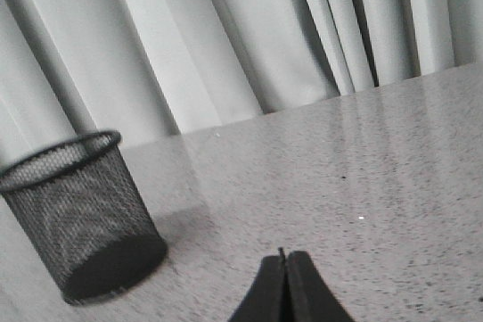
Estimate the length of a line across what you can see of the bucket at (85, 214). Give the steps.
True size ~ 12.4 cm
Opposite edges: (52, 147), (114, 294)
Size in the image = sqrt((114 - 52)**2 + (294 - 147)**2) = 160 px
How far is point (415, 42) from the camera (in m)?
0.591
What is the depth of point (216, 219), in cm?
36.6
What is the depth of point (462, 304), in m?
0.212
